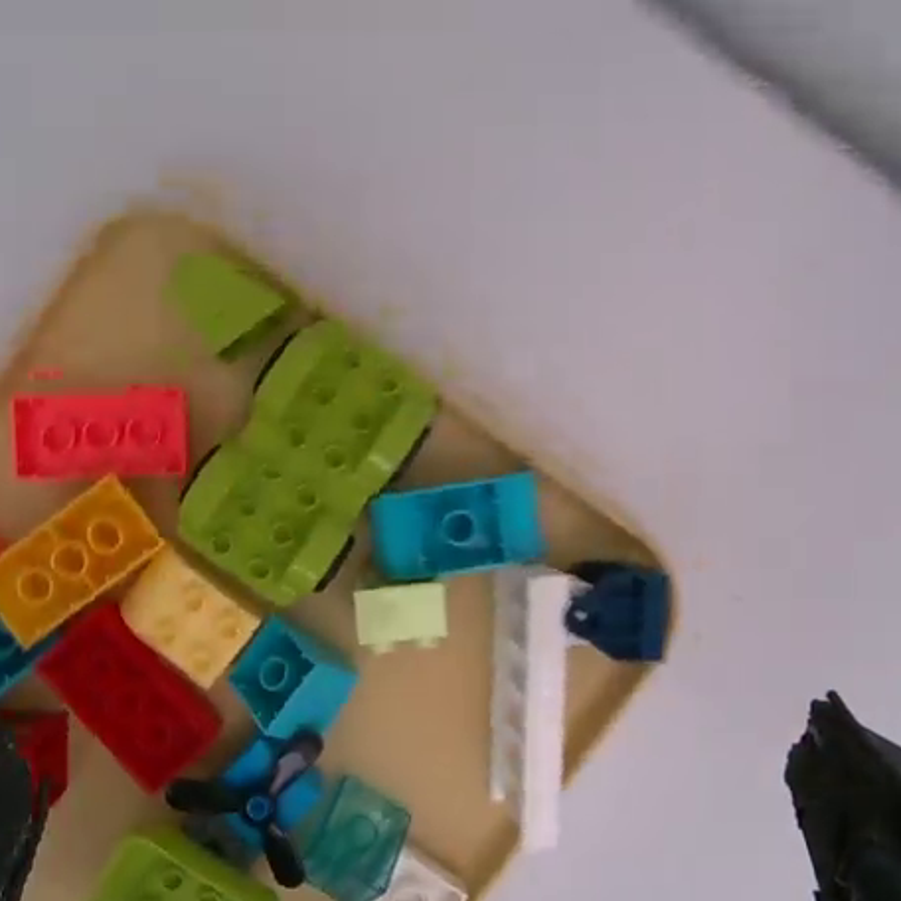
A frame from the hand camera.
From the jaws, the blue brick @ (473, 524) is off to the right as seen in the photo.
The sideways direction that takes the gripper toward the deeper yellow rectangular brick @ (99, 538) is left.
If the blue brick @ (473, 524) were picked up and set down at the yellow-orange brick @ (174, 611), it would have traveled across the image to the left.
